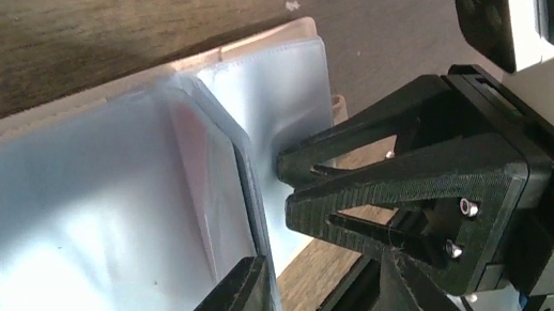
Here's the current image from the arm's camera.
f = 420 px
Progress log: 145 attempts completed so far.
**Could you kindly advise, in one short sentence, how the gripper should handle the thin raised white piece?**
Hold it gently near its edge and move it slowly so it doesn't crease or tear.

**What's the depth to the spot at pixel (x=136, y=220)?**
Approx. 12.7 centimetres

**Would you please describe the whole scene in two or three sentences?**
A black gripper with slotted, ridged fingers reaches in from the right. Beside it is a pale, flat object with a thin piece standing up across it and tan edges showing around it. It all rests on a brown surface that looks like wood.

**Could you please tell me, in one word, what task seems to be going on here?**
Handling

**How far must I translate sideways so my jaws align with the spot at pixel (x=136, y=220)?**
5.7 centimetres to the left

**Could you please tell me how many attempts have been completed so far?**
145 attempts

